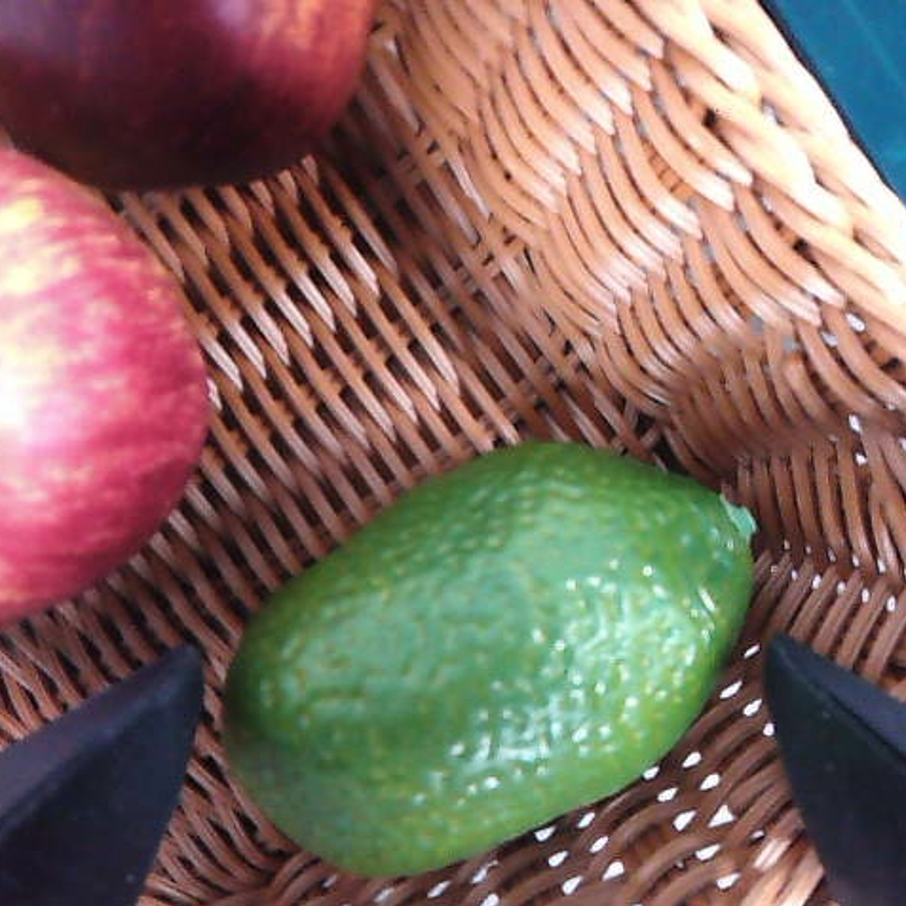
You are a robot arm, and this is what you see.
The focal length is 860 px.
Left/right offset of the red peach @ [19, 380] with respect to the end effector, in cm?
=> 5.9 to the left
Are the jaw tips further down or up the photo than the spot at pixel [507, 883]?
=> up
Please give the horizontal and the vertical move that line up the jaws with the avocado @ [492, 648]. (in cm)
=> 0.0 to the left; 0.6 up
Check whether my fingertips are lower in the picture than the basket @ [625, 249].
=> yes
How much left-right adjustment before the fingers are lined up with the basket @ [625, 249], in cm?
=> 2.1 to the right
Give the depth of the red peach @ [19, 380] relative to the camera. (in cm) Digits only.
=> 10.9
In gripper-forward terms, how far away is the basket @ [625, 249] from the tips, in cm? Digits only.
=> 3.6
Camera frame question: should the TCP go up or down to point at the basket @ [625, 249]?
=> up
